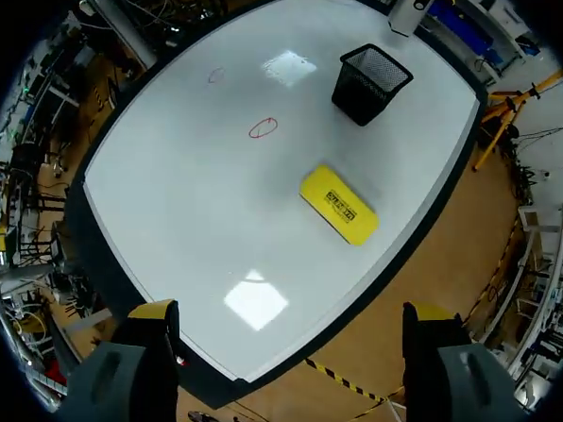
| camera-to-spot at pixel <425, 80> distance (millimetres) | 273 |
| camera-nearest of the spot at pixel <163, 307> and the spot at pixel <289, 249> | spot at pixel <163, 307> |
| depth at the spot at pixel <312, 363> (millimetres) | 269 |
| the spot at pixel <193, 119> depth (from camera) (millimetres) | 290 |
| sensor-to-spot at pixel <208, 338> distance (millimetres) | 267 |
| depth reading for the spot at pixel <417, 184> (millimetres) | 263 |
